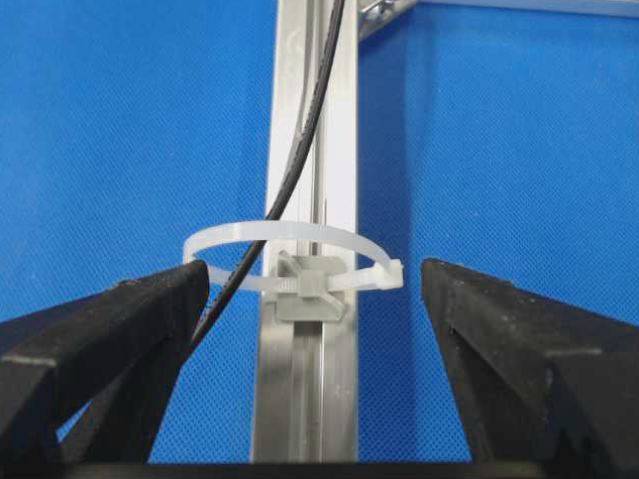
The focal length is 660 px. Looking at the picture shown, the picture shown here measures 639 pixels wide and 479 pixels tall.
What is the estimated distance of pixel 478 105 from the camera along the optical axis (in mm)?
267

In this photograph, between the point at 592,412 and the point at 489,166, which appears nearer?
the point at 592,412

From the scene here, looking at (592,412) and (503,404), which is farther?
(503,404)

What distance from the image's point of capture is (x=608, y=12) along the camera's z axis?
0.951ft

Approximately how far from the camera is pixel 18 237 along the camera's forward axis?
9.09 inches

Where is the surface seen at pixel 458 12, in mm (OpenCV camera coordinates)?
(61, -100, 289)

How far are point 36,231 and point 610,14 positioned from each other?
0.836ft

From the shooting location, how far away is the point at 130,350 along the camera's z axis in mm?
108

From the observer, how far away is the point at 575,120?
0.872ft

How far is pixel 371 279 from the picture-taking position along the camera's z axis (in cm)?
18.6

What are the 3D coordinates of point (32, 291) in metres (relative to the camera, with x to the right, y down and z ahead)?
(-0.098, 0.018, 0.223)

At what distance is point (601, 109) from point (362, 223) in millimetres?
112

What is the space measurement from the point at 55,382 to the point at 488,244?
185 millimetres

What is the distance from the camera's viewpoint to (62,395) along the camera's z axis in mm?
84

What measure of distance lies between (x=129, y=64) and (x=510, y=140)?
15.6 cm

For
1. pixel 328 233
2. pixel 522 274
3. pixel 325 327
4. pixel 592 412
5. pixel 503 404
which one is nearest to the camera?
pixel 592 412

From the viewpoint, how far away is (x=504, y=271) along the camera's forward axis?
236 millimetres

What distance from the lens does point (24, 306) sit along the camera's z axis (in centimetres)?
22.0

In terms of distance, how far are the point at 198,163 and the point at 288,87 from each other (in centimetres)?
4.5

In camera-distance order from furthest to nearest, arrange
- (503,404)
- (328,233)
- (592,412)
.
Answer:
(328,233) > (503,404) > (592,412)

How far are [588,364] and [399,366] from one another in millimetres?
139

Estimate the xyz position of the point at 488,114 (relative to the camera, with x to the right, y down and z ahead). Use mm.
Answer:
(68, -50, 266)

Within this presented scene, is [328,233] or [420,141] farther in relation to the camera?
[420,141]
